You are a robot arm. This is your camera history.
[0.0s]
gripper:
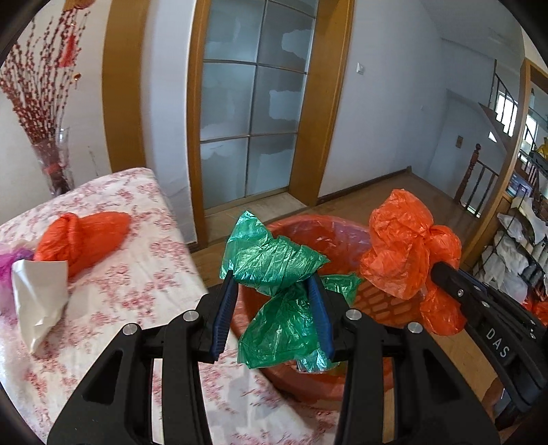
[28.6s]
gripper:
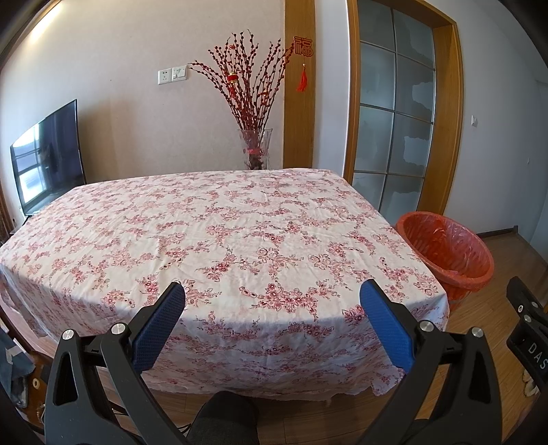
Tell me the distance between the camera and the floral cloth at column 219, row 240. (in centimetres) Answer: 34.5 centimetres
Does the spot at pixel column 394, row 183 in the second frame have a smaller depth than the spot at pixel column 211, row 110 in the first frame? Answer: nope
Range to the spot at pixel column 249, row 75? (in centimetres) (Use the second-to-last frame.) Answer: 109.4 centimetres
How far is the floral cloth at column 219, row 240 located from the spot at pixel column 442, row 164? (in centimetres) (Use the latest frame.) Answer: 181.6 centimetres
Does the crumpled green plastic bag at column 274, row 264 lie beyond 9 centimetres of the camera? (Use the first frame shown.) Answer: yep
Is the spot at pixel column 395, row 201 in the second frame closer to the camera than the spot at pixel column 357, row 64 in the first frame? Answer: nope
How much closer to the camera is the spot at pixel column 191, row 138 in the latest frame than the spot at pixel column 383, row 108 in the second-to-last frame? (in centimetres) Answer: 65.0 centimetres
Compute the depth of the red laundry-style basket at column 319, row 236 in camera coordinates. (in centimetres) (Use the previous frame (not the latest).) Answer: 35.9 centimetres
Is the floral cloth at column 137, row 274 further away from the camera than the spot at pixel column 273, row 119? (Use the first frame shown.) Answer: nope
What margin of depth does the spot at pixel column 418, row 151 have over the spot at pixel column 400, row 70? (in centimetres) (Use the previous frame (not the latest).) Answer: 158.2 centimetres
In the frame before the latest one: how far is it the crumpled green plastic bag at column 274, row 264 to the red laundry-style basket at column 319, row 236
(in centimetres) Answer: 25.9 centimetres
